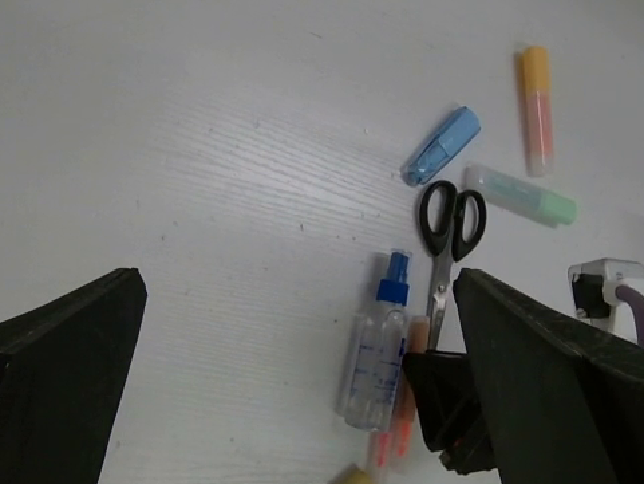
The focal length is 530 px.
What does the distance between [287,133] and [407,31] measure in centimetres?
14.5

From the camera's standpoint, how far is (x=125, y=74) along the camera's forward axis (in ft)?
1.093

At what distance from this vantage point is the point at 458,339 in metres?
0.434

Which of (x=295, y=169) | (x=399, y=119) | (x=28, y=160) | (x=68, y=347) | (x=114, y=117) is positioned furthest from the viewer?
(x=399, y=119)

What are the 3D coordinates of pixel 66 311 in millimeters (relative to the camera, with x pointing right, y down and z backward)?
(-53, 14, -108)

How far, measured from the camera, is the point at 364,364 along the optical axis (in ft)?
1.246

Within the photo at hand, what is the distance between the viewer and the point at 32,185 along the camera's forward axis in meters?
0.308

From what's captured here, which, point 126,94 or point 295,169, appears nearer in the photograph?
point 126,94

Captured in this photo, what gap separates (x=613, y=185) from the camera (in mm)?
529

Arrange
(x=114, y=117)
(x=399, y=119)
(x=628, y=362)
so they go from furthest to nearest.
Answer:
(x=399, y=119), (x=114, y=117), (x=628, y=362)

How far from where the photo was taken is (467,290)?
14.2cm

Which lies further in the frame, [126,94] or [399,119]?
[399,119]

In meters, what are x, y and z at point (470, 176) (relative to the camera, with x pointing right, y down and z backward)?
(0.127, -0.056, -0.446)

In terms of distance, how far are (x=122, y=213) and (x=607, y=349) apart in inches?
11.80

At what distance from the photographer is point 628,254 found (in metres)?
0.533

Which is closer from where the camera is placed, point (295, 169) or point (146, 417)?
point (146, 417)

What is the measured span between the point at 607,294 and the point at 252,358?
22.1 centimetres

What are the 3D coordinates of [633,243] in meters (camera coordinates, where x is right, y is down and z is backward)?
(0.322, 0.001, -0.538)

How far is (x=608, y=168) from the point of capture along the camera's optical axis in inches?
20.75

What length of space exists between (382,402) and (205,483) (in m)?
0.130

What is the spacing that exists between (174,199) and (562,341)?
291mm

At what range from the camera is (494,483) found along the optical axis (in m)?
0.444

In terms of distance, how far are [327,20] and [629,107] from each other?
0.357 m
